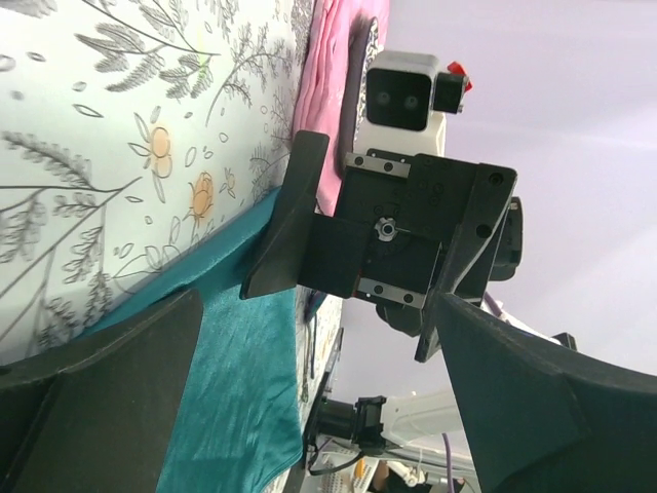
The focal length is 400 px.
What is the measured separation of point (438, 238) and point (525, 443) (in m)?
0.169

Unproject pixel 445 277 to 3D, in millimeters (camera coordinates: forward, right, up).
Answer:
(195, 60, -13)

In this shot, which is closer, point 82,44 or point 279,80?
point 82,44

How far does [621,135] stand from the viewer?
760 mm

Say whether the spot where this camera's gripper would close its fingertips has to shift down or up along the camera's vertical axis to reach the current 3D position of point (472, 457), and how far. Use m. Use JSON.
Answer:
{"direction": "down", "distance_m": 0.041}

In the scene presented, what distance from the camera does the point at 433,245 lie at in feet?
0.842

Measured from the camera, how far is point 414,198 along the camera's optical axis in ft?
0.814

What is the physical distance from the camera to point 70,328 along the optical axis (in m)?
0.106

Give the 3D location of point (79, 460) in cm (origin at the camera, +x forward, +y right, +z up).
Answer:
(7.6, -4.6, -4.0)

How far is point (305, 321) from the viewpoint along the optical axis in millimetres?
462

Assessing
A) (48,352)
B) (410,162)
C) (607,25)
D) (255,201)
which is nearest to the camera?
(48,352)

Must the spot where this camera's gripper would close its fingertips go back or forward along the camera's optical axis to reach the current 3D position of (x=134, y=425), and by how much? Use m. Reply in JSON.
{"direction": "back", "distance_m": 0.051}

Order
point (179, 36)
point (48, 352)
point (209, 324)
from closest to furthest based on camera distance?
point (48, 352) < point (179, 36) < point (209, 324)

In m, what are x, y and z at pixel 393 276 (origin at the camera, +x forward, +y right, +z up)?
(0.266, 0.048, -0.018)

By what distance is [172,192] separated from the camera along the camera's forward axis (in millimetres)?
146

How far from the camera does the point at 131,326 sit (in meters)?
0.103

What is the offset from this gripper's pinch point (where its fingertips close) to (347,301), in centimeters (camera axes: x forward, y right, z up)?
(81.2, 6.6, -10.4)

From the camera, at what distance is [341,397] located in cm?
103.0

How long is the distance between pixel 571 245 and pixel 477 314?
2.817 feet

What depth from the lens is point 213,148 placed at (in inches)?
6.80

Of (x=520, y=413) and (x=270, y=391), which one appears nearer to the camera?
(x=520, y=413)

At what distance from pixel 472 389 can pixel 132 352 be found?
0.296 feet

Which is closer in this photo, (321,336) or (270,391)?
(270,391)

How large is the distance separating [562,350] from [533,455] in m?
0.024

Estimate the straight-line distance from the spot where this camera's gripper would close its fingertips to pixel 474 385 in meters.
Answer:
0.062

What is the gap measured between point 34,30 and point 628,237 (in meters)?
0.992

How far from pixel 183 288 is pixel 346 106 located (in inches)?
14.00
